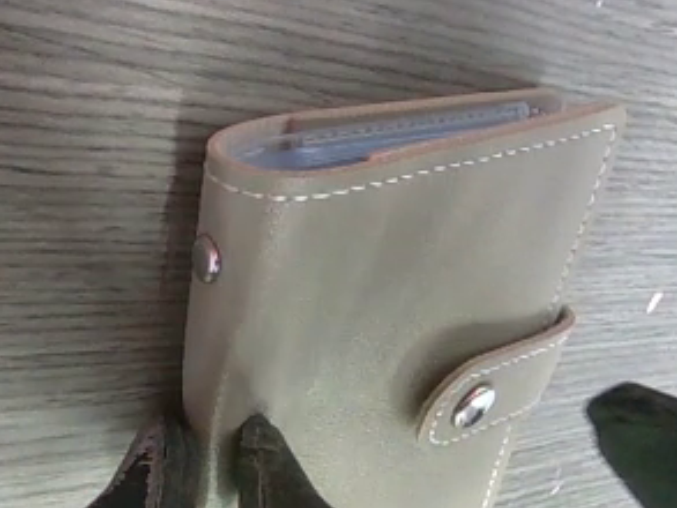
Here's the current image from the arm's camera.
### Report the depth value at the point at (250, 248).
Approximately 4.7 inches

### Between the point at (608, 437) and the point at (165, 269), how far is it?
Approximately 3.5 inches

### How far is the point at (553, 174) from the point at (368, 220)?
Approximately 1.5 inches

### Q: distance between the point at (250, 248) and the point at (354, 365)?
Approximately 1.4 inches

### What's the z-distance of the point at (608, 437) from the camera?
Approximately 6.7 inches

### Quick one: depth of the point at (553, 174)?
Approximately 6.0 inches

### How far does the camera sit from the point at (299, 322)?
Approximately 5.2 inches

